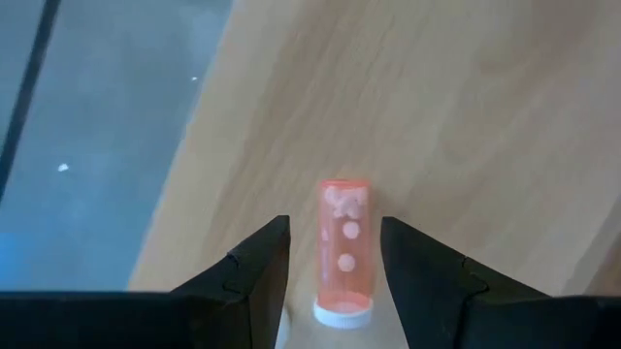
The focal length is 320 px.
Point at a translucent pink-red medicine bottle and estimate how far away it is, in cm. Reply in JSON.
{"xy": [346, 250], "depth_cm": 15.1}
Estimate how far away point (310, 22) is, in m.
0.147
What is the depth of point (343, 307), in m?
0.145
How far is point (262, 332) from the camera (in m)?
0.066
